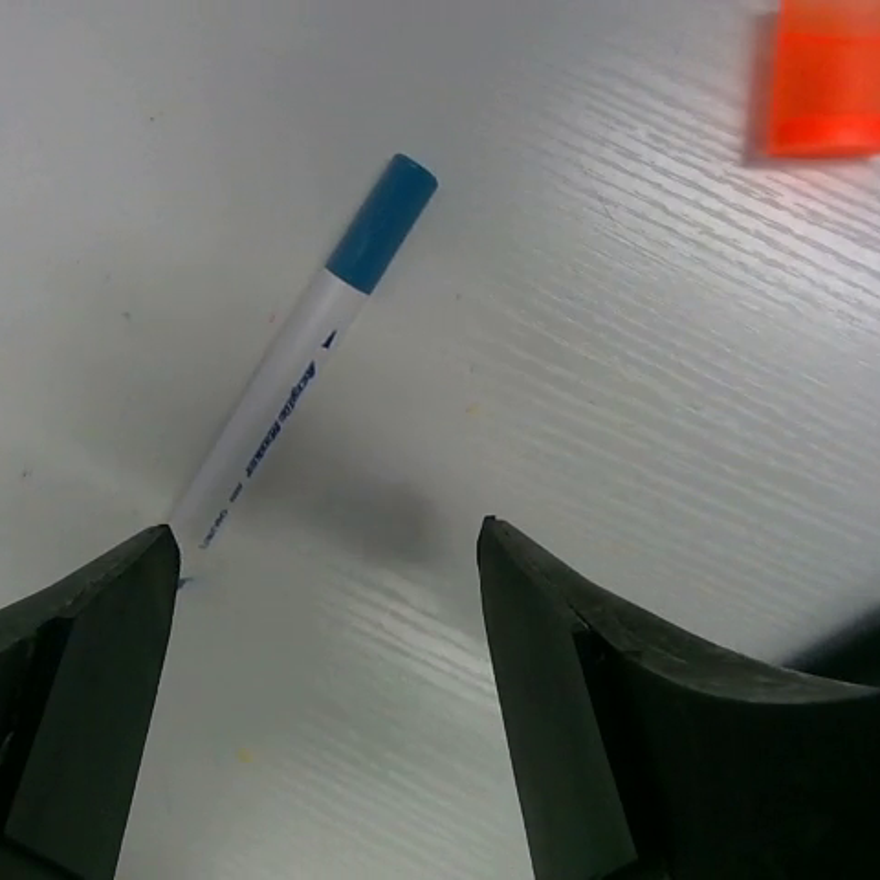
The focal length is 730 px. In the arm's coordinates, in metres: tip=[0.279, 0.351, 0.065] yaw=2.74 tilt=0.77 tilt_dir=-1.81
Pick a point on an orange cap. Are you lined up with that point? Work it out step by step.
Orange cap: at (847, 72)
Going straight down, the gripper lands at: (352, 506)
Error right in the image: about 0.103 m
Error up in the image: about 0.090 m
Image right, in the arm's axes = (cos(yaw), sin(yaw)) = (cos(2.74), sin(2.74)) = (-0.920, 0.391)
Image up, in the arm's axes = (-sin(yaw), cos(yaw)) = (-0.391, -0.920)
Move = error right * image right + error up * image up = 0.103 * (-0.920, 0.391) + 0.090 * (-0.391, -0.920) = (-0.130, -0.043) m
Target = tip + move = (0.279, 0.351) + (-0.130, -0.043) = (0.149, 0.308) m
Distance to move = sqrt((-0.130)^2 + (-0.043)^2) = 0.137 m
Lined up (within 0.02 m)? 0.137 >= 0.02, so no
